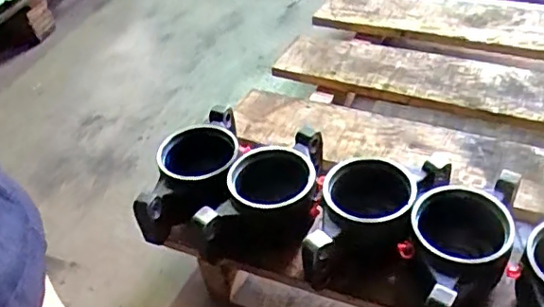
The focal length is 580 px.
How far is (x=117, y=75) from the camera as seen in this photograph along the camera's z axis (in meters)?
1.364

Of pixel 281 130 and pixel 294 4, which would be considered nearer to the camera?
pixel 281 130

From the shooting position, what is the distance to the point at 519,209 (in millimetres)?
841

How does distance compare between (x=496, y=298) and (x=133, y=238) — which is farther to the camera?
(x=133, y=238)

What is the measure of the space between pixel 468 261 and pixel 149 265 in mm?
559

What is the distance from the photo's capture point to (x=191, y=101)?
1.322 m

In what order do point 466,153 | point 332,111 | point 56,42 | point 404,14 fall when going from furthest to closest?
point 56,42 → point 404,14 → point 332,111 → point 466,153

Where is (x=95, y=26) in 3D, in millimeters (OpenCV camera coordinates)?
(-479, -344, 1562)

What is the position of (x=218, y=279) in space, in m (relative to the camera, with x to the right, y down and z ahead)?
(-0.080, 0.188, 0.857)

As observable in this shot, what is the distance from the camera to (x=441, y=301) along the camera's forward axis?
1.984 ft

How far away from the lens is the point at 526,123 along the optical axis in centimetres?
99.3

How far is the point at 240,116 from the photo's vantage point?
100.0cm

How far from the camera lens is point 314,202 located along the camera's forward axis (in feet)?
2.457

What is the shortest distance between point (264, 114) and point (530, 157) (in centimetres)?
44.0

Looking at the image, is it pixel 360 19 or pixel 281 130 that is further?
pixel 360 19

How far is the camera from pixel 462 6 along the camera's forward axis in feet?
4.379

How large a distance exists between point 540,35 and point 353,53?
1.343 feet

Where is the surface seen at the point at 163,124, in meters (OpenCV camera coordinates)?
(-0.251, -0.067, 1.331)

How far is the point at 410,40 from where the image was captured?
3.928 ft

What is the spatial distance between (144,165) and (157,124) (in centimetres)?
21.8

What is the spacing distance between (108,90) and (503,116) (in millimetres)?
856

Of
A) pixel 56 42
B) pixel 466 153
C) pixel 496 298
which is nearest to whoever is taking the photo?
pixel 496 298

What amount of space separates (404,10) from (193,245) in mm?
714
